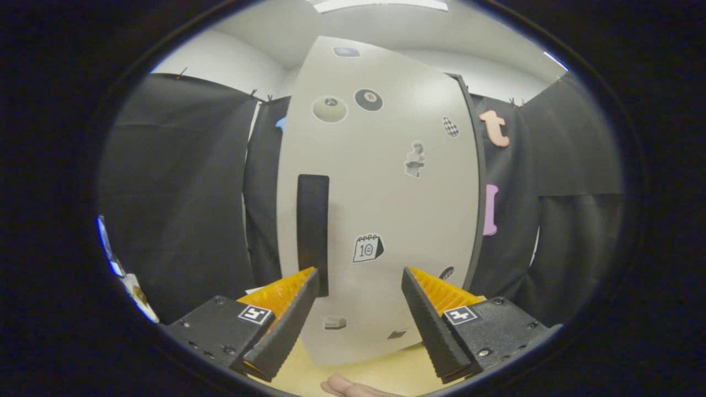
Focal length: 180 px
> Find the real distance, not the image one, between pixel (258, 237) and pixel (219, 164). Write numbers in words.
Fifty-seven centimetres.
> How far into the scene is pixel (225, 192), counting from the camera? Write numbers in words.
Eighty-six centimetres.
> Please tell me the depth of pixel (219, 164) as seen from the camera. Write numbers in words.
Eighty-one centimetres.
> Give me the range from the camera to pixel (266, 140). Write numbers in words.
One hundred centimetres.
> Give the depth of pixel (488, 276) relative to the camera. Write numbers in words.
Seventy-eight centimetres.
